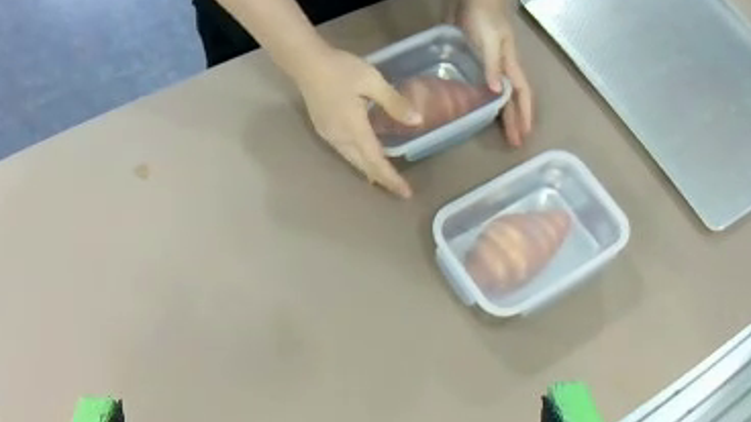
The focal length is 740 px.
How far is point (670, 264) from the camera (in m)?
0.777
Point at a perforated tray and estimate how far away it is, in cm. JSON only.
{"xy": [698, 86], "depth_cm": 89.7}
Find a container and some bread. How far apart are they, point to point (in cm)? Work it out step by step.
Container: at (554, 182), depth ≈ 79.9 cm
Bread: at (513, 245), depth ≈ 74.3 cm
Gap across the image ≈ 9.0 cm
Depth gap = 79.9 - 74.3 = 5.6 cm
Total distance = √(gap across the image² + depth gap²) = √(9.0² + 5.6²) = 10.6 cm
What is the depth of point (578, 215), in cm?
79.7
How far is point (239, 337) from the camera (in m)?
0.739
